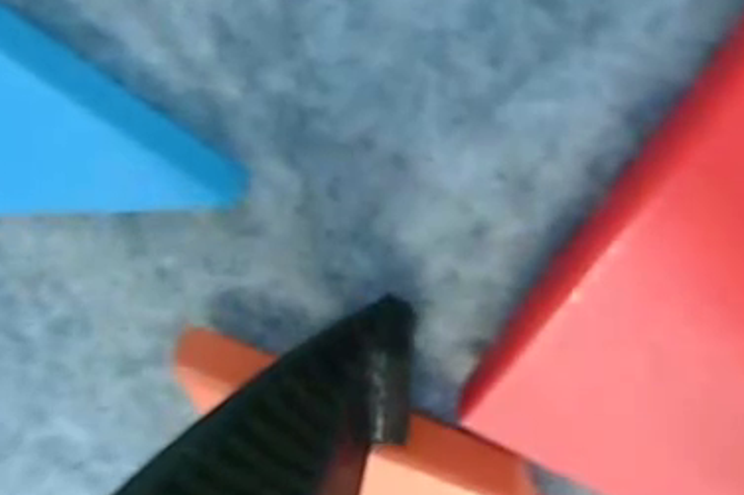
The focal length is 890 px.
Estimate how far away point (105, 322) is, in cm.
12.2
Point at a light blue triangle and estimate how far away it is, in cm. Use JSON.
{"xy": [18, 131], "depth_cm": 9.6}
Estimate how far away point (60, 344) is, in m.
0.126
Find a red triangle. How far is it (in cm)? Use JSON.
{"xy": [685, 367], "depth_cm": 9.9}
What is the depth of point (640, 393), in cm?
10.2
